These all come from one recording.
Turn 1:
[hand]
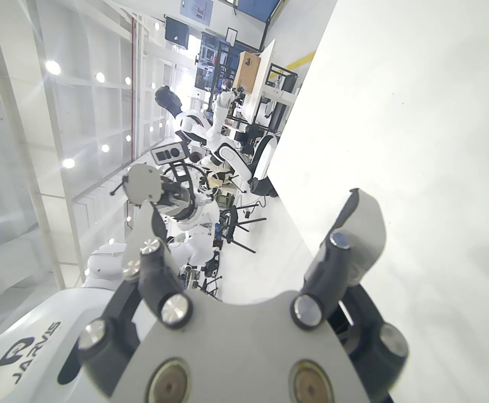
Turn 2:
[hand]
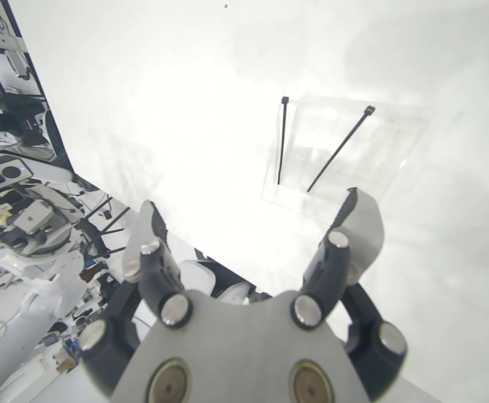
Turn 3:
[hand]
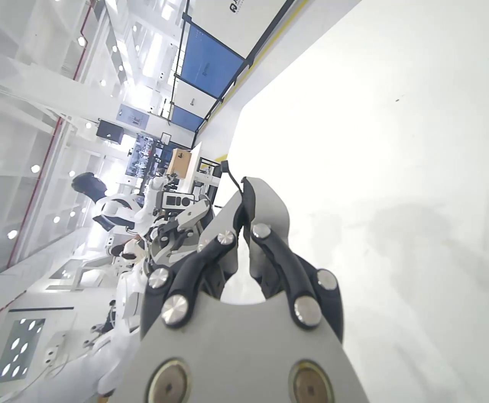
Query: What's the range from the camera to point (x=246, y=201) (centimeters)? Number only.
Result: 11
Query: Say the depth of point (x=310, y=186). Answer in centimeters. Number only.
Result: 28
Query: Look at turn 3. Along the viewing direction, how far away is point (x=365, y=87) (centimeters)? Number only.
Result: 24
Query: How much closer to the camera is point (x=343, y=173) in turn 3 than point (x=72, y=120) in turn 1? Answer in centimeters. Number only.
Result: 288
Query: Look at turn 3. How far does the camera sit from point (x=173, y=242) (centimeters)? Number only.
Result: 23
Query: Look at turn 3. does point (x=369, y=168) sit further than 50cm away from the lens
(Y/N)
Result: N
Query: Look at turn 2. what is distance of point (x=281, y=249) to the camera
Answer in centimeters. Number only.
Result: 24
